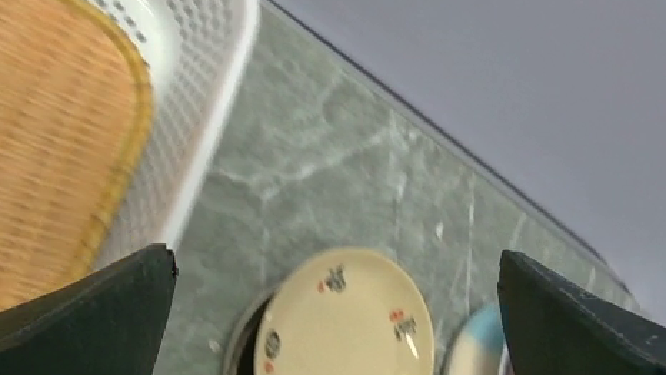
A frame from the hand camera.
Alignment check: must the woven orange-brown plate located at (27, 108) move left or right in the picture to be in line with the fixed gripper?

right

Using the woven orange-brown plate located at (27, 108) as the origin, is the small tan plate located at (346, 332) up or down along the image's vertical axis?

down

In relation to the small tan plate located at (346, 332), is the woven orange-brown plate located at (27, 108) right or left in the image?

left

